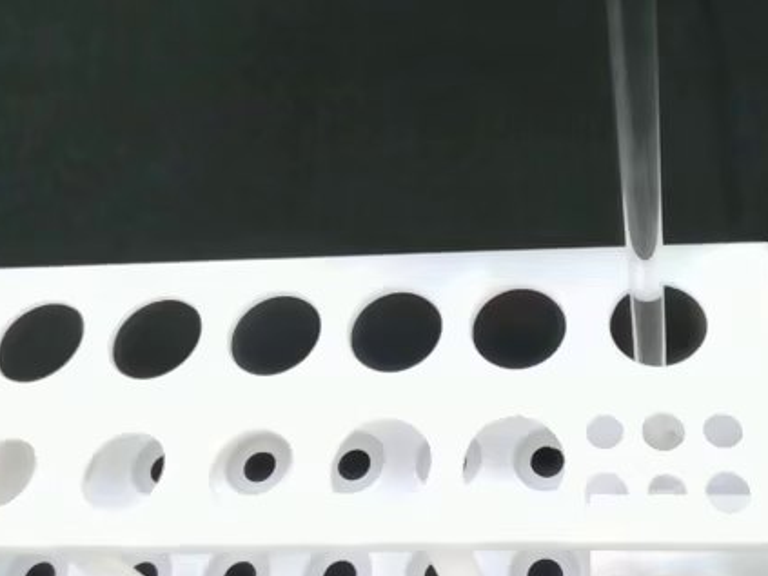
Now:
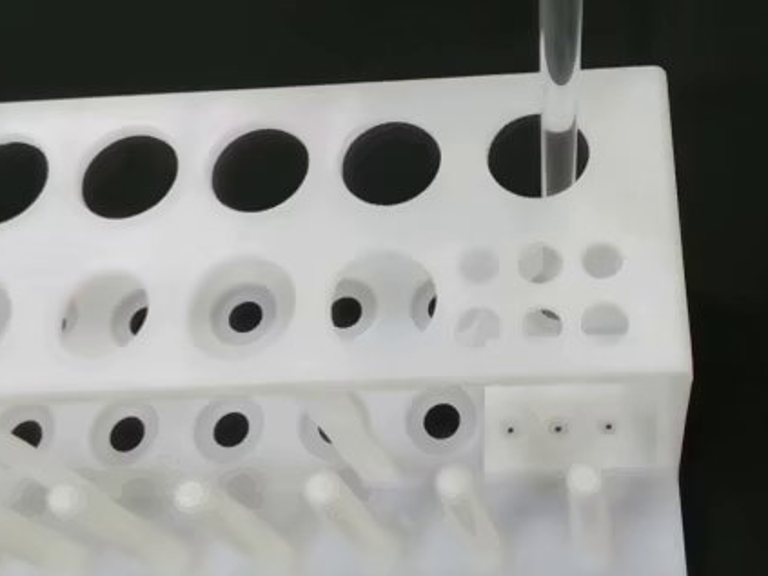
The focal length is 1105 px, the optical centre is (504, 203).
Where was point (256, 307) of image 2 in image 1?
[365, 456]
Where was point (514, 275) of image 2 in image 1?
[640, 442]
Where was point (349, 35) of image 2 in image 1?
[453, 192]
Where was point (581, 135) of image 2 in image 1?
[699, 307]
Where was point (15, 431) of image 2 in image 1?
[139, 572]
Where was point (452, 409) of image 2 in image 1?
[555, 565]
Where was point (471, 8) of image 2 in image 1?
[569, 169]
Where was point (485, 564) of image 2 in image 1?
out of view
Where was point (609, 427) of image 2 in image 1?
out of view
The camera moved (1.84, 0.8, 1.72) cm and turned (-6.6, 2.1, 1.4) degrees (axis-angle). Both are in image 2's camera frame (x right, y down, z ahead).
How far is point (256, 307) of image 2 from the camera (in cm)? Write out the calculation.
Match in image 1: (365, 456)
Lens distortion: small
With the camera's turn undone = (365, 456) rotated by (6.6, -2.1, -1.4) degrees = (331, 330)
Disparity in x = 331 − 256 = 75 px
Pixels from centre = 331 − 504 = -173 px
Depth = (focal length × move right − pixels from centre × move ahead) ÷ disparity = (1105 × 1.84 − (-173) × 1.72) ÷ 75 = (2033.2 − (-297.56)) ÷ 75 = 2330.76 ÷ 75 = 31.1 cm
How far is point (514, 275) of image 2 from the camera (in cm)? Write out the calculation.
Match in image 1: (640, 442)
Lens distortion: small
With the camera's turn undone = (640, 442) rotated by (6.6, -2.1, -1.4) degrees = (601, 308)
Disparity in x = 601 − 514 = 87 px
Pixels from centre = 601 − 504 = 97 px
Depth = (focal length × move right − pixels from centre × move ahead) ÷ disparity = (1105 × 1.84 − 97 × 1.72) ÷ 87 = (2033.2 − 166.84) ÷ 87 = 1866.36 ÷ 87 = 21.5 cm
